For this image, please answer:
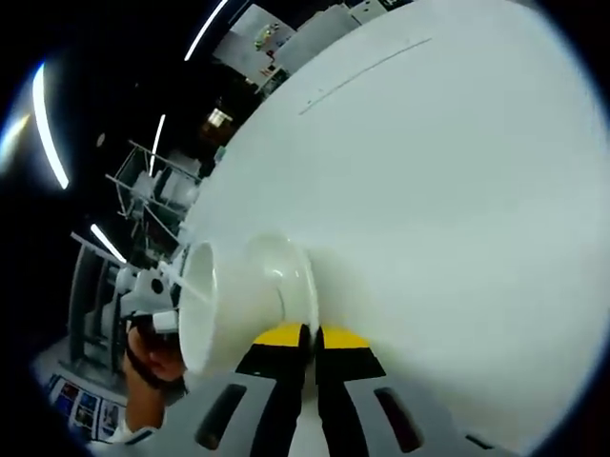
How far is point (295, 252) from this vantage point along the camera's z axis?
15.8cm

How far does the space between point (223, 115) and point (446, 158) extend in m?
5.744

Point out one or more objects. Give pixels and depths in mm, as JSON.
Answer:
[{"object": "broad white table", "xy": [457, 191], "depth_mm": 100}]

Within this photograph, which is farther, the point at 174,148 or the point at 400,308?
the point at 174,148

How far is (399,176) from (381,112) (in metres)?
0.097

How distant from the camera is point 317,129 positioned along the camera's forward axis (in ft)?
0.887

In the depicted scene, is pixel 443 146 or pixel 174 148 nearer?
pixel 443 146

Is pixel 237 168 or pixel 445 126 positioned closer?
pixel 445 126

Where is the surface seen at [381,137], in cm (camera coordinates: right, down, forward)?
(6.8, -8.8, 16.9)

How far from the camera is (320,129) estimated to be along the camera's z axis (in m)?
0.263

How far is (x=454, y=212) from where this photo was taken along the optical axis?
0.325 feet

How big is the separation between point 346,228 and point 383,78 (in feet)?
0.736

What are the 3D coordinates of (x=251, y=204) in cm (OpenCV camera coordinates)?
(-10.1, -4.4, 33.4)

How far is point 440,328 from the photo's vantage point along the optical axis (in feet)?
0.265

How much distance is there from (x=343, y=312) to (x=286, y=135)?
1.098 feet

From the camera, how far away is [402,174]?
137 millimetres

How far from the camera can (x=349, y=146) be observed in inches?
7.84

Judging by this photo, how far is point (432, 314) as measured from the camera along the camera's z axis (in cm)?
8.8
